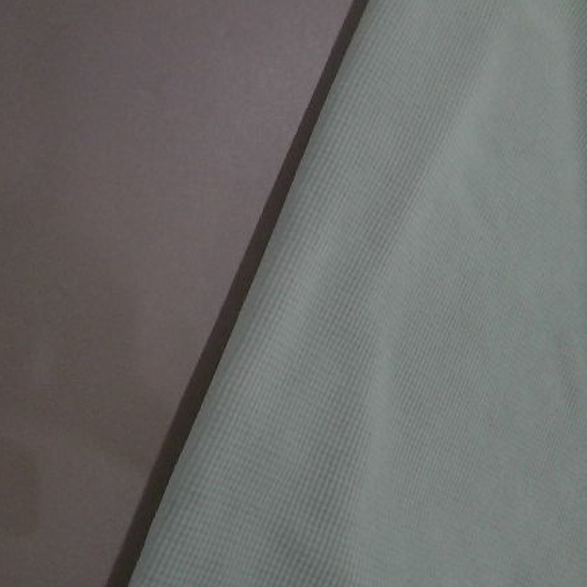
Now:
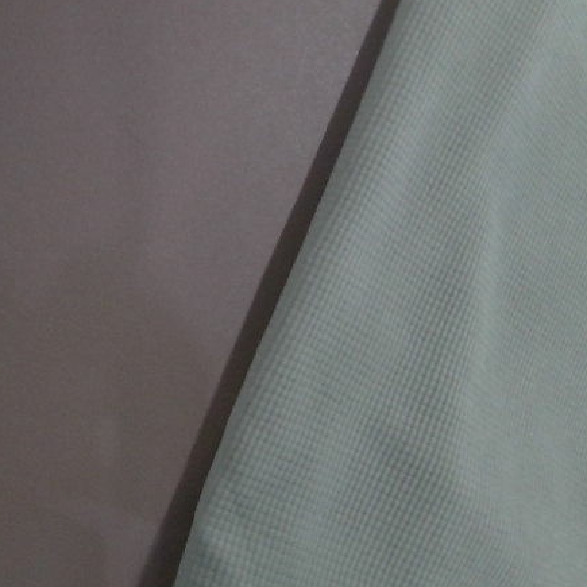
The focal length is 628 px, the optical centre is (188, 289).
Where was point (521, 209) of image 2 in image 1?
[408, 336]
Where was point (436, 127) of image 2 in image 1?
[330, 272]
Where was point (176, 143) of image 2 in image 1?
[101, 303]
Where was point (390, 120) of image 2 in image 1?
[289, 270]
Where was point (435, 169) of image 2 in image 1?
[329, 308]
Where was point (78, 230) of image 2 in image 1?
[16, 382]
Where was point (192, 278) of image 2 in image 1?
[116, 416]
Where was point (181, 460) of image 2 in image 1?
[107, 574]
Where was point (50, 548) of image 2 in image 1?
out of view
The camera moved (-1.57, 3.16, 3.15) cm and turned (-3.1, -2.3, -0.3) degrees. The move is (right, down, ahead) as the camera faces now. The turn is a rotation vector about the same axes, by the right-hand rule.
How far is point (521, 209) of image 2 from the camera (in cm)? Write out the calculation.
In image 1: (408, 336)
Lens distortion: small
With the camera's turn undone = (408, 336) rotated by (3.1, 2.3, 0.3) degrees = (436, 304)
Disparity in y = 304 - 209 = 95 px
Pixels from centre = 304 - 289 = 15 px
Depth = (focal length × move down - pixels from centre × move ahead) / disparity = (628 × 3.16 - 15 × 3.15) / 95 = (1984.48 - 47.25) / 95 = 1937.23 / 95 = 20.4 cm
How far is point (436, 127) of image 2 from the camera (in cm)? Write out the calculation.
In image 1: (330, 272)
Lens distortion: small
With the camera's turn undone = (330, 272) rotated by (3.1, 2.3, 0.3) degrees = (357, 238)
Disparity in y = 238 - 127 = 111 px
Pixels from centre = 238 - 289 = -51 px
Depth = (focal length × move down - pixels from centre × move ahead) / disparity = (628 × 3.16 - (-51) × 3.15) / 111 = (1984.48 - (-160.65)) / 111 = 2145.13 / 111 = 19.3 cm
